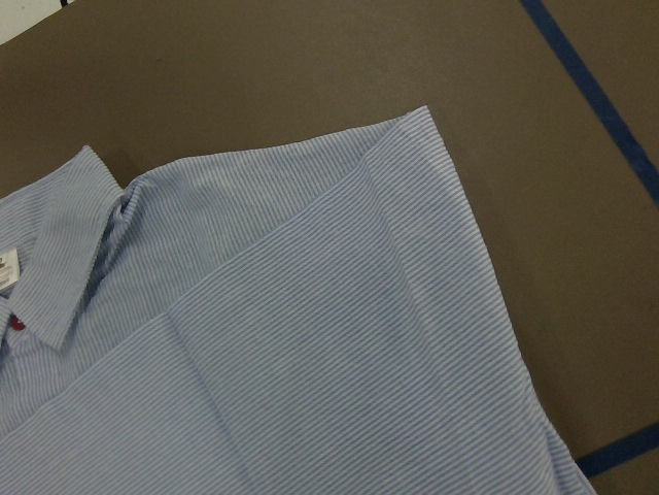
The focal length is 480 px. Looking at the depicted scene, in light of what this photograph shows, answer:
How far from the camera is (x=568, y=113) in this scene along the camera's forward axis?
25.9 cm

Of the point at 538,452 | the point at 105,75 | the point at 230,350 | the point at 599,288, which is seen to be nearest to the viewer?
the point at 538,452

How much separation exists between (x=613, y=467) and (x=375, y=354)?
0.123 meters

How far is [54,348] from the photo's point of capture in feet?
0.951

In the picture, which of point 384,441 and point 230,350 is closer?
point 384,441

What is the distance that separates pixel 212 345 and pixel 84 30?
239 millimetres

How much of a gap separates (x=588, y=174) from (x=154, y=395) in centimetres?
26.7

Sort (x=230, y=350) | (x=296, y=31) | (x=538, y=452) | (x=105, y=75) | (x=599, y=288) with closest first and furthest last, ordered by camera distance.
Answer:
(x=538, y=452) < (x=599, y=288) < (x=230, y=350) < (x=296, y=31) < (x=105, y=75)

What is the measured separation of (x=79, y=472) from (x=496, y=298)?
0.249 m

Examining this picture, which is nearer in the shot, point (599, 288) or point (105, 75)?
point (599, 288)

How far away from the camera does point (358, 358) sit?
9.98 inches

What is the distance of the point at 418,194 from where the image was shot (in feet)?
0.846

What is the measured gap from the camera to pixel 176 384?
0.270 meters

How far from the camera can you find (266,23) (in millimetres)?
305

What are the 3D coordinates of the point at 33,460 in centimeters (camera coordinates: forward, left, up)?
(27.6, 17.3, -12.5)

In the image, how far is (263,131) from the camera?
292mm

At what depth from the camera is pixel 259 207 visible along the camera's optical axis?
280 millimetres

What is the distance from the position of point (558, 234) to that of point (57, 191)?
0.303 meters

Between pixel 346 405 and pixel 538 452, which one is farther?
pixel 346 405

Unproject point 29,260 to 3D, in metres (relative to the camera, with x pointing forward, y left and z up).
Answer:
(0.302, 0.192, -0.009)

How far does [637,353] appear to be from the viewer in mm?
232

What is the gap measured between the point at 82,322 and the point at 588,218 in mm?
292

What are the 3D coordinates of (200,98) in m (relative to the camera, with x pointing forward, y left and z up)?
(0.304, 0.083, 0.094)
